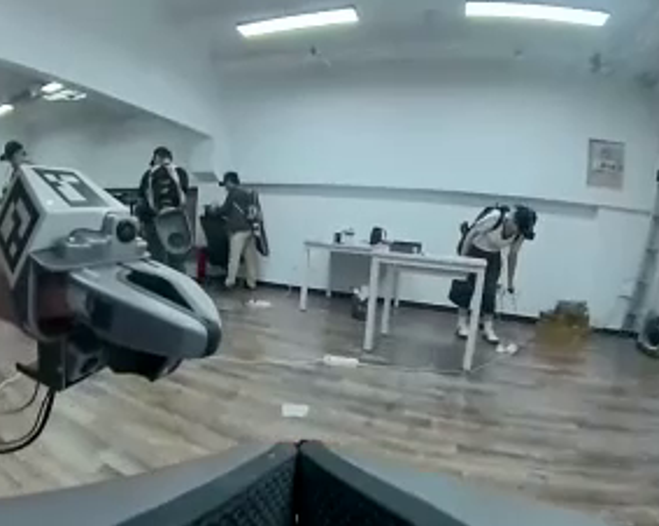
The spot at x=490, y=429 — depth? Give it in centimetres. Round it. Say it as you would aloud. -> One hundred eighty-one centimetres.
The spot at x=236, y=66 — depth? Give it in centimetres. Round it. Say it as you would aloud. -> Four hundred forty-nine centimetres.
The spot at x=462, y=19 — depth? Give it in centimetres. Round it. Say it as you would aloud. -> Three hundred twenty centimetres.
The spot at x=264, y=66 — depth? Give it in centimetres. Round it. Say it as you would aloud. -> Four hundred forty centimetres.
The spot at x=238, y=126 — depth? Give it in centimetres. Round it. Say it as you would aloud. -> Four hundred fifty-eight centimetres.
